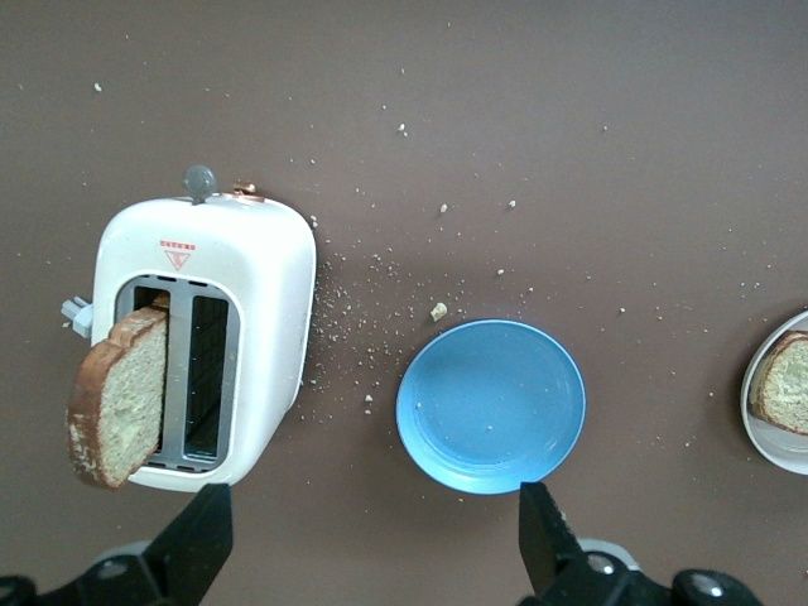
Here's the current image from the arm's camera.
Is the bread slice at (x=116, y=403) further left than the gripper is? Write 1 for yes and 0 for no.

1

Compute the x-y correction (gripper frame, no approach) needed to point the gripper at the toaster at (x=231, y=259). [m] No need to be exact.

0.11 meters to the left, 0.08 meters up.

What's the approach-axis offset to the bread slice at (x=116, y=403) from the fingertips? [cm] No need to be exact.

14 centimeters.

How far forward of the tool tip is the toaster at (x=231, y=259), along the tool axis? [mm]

175 millimeters.

